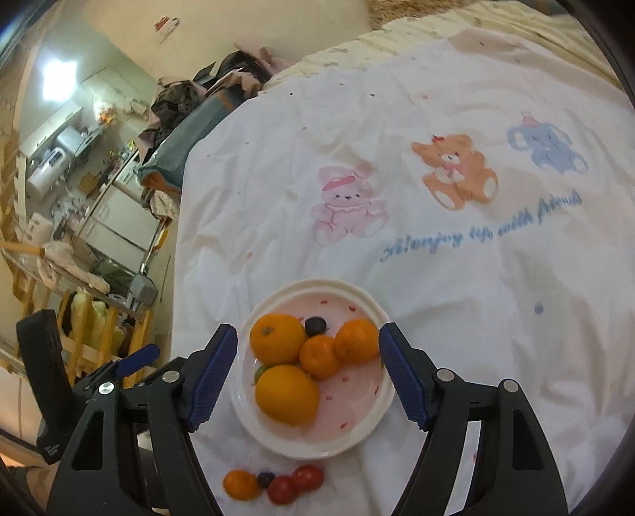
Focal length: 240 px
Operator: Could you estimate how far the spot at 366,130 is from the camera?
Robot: 37.4 centimetres
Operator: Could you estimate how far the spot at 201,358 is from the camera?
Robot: 8.6 centimetres
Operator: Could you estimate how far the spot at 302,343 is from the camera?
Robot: 24.5 centimetres
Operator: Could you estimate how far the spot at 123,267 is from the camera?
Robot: 185.5 centimetres
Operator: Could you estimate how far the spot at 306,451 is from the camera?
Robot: 18.2 centimetres
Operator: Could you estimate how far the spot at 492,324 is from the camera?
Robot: 16.6 centimetres
